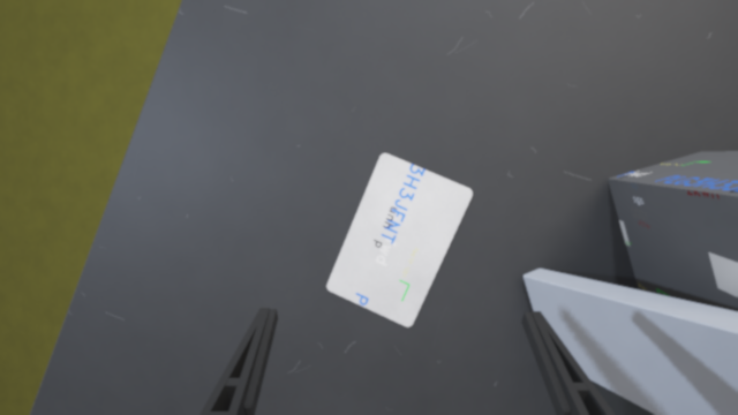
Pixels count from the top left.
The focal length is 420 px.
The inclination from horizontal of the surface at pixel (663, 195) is 90 deg.
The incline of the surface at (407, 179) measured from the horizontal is 0 deg.
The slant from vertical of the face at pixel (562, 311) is 24 deg.
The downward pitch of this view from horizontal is 78 deg.
